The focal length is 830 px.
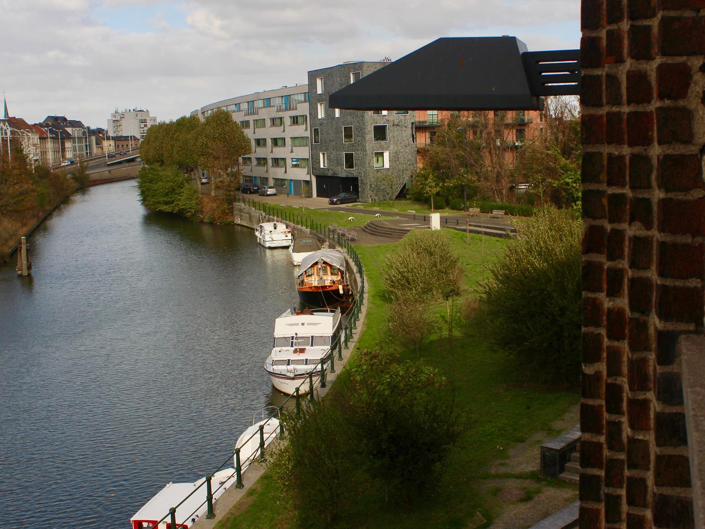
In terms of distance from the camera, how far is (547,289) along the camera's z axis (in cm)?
1907

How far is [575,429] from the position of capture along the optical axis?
1425 centimetres

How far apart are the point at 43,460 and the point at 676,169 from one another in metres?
20.9

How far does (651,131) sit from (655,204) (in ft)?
0.93

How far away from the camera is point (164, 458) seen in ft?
67.3

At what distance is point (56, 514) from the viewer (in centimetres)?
1826

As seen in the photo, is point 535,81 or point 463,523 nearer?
point 535,81

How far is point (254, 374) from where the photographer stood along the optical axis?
26.8 m

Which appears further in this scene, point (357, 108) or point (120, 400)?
point (120, 400)

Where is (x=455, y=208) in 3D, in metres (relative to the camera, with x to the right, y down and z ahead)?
(7.02, -3.80, 56.43)

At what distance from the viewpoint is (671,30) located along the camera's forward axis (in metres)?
2.85

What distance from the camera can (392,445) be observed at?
45.2 ft

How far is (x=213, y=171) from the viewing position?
72.8 metres

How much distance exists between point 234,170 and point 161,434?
53410 mm

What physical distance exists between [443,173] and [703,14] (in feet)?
186

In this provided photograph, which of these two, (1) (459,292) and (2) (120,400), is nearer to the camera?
(2) (120,400)

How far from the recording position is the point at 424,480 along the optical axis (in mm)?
13747

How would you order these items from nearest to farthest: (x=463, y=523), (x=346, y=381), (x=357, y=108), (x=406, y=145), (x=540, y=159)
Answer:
(x=357, y=108)
(x=463, y=523)
(x=346, y=381)
(x=540, y=159)
(x=406, y=145)

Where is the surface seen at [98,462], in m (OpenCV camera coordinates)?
(-6.26, 4.90, 20.54)

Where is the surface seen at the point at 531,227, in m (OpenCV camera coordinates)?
(4.61, -0.96, 21.21)

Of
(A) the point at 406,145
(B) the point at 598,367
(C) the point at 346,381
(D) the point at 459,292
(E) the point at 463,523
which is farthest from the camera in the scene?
(A) the point at 406,145

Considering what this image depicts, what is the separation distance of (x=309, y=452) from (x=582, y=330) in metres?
10.7

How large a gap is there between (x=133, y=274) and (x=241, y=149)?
31.3 meters
